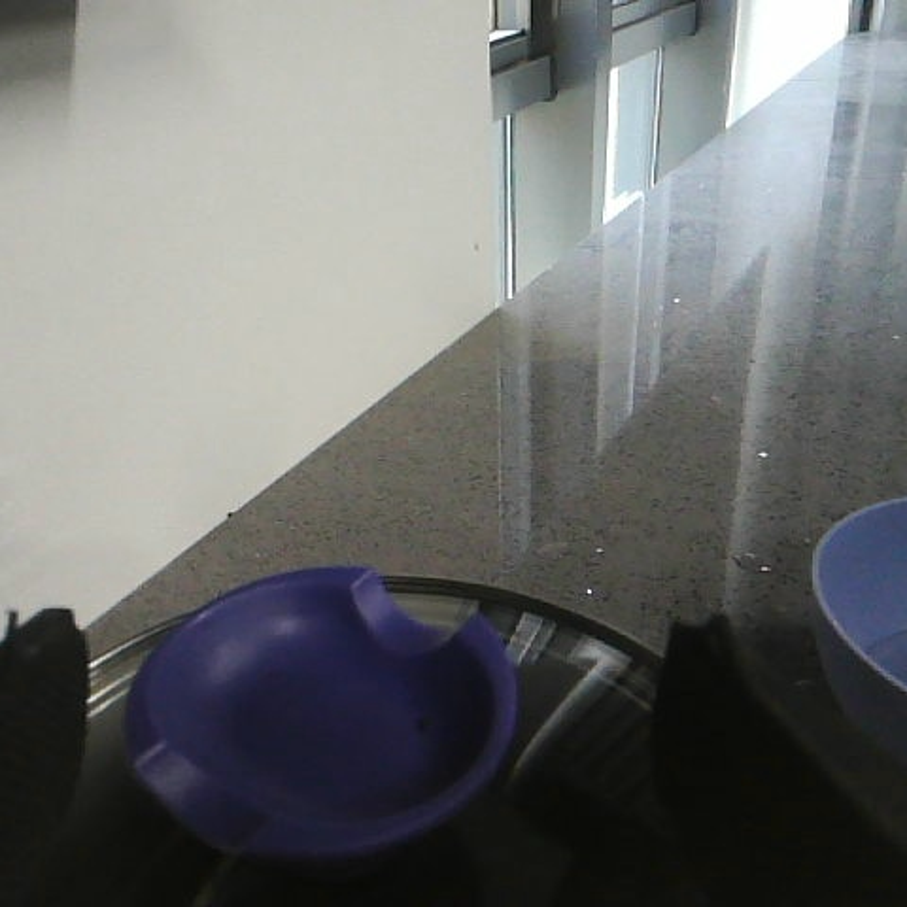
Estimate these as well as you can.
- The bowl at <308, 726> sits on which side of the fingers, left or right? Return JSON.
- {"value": "left"}
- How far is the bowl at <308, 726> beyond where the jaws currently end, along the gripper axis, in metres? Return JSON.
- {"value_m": 0.026}
